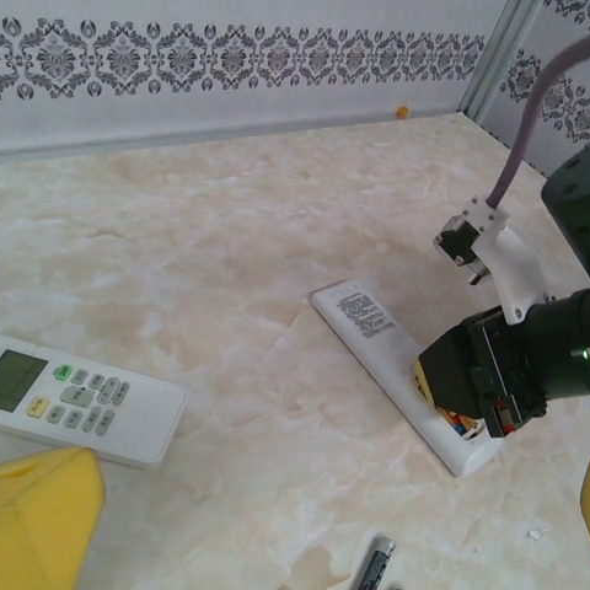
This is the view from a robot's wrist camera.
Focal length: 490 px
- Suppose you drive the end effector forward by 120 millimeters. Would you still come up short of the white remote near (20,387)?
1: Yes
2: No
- 1: Yes
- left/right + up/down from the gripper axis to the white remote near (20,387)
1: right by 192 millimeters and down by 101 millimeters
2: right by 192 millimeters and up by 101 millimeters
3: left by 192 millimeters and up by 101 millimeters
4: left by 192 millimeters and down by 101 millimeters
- 4: left by 192 millimeters and down by 101 millimeters
